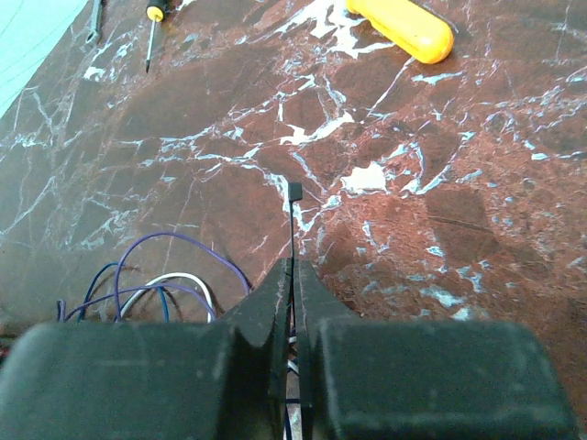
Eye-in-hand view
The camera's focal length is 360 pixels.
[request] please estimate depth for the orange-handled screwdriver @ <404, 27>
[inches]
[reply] About 6.5 in.
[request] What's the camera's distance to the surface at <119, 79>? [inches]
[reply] About 13.7 in.
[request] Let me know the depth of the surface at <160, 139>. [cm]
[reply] About 26.5 cm.
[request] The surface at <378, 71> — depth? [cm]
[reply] About 18.2 cm.
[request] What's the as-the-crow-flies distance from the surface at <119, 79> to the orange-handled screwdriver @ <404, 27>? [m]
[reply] About 0.292 m.
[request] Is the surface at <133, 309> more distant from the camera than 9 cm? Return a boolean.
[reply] True
